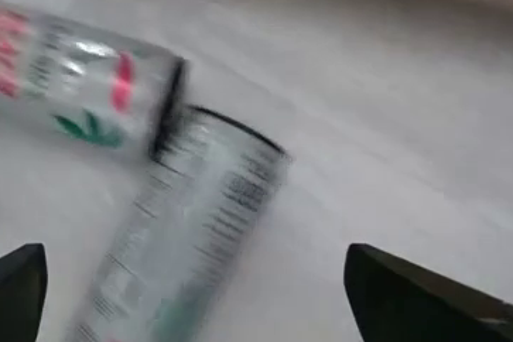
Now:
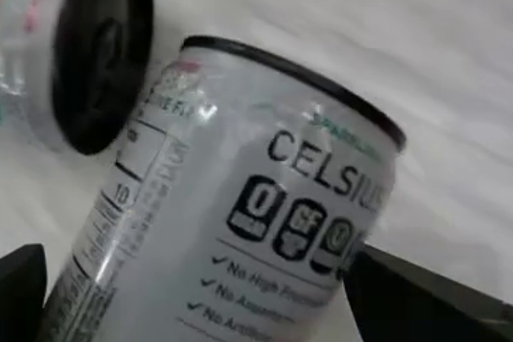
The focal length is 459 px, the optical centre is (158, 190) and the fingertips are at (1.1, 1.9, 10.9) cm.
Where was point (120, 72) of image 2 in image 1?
[168, 122]
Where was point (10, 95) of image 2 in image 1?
[129, 135]
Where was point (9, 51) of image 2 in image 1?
[132, 115]
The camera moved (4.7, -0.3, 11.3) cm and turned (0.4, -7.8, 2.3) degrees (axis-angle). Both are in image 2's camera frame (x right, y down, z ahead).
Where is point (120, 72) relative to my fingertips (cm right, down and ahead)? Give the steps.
In image 1: (168, 122)
Lens distortion: small
Corrected for the turn = (168, 122) rotated by (-0.4, 7.8, -2.3) degrees = (228, 123)
Shift in x = 228 - 120 = 108 px
Pixels from centre = 228 - 158 = 70 px
Depth = (focal length * move right - pixels from centre * move ahead) / shift = (459 * 4.7 - 70 * 11.3) / 108 = (2157.3 - 791) / 108 = 1366.3 / 108 = 12.7 cm
Right of the camera = (x - centre x) * depth / focal length = (120 - 158) * 12.7 / 459 = -1.1 cm
Down from the camera = (y - centre y) * depth / focal length = (72 - 190) * 12.7 / 459 = -3.3 cm
From the fingertips = (right, down, depth) - fingertips = (-1.1, -3.3, 12.7) - (1.1, 1.9, 10.9) = (-2.2, -5.2, 1.8) cm
If I closed now, would that point be between the fingertips? no
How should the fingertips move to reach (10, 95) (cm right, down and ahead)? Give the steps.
In image 1: (129, 135)
Lens distortion: small
Corrected for the turn = (129, 135) rotated by (-0.4, 7.8, -2.3) degrees = (189, 138)
Shift in x = 189 - 10 = 179 px
Pixels from centre = 189 - 158 = 31 px
Depth = (focal length * move right - pixels from centre * move ahead) / shift = (459 * 4.7 - 31 * 11.3) / 179 = (2157.3 - 350.3) / 179 = 1807 / 179 = 10.1 cm
Right of the camera = (x - centre x) * depth / focal length = (10 - 158) * 10.1 / 459 = -3.3 cm
Down from the camera = (y - centre y) * depth / focal length = (95 - 190) * 10.1 / 459 = -2.1 cm
From the fingertips = (right, down, depth) - fingertips = (-3.3, -2.1, 10.1) - (1.1, 1.9, 10.9) = (-4.4, -4.0, -0.8) cm
If I closed now, would that point be between the fingertips? no
